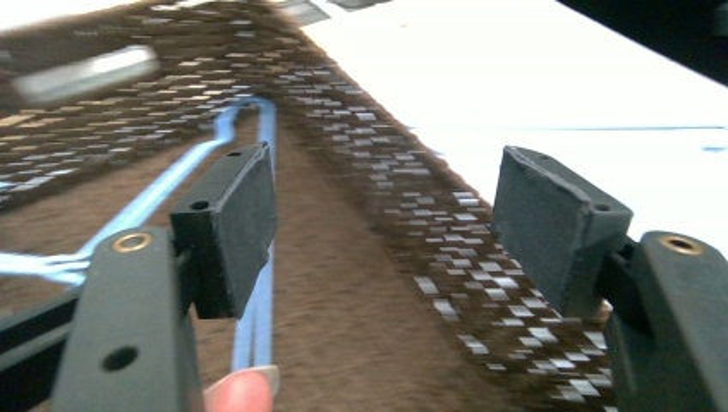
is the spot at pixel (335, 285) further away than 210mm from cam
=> Yes.
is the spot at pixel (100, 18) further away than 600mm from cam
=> No.
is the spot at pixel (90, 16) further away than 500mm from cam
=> No.
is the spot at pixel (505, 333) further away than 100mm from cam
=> Yes.
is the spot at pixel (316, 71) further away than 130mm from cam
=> Yes.
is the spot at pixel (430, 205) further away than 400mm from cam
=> No.
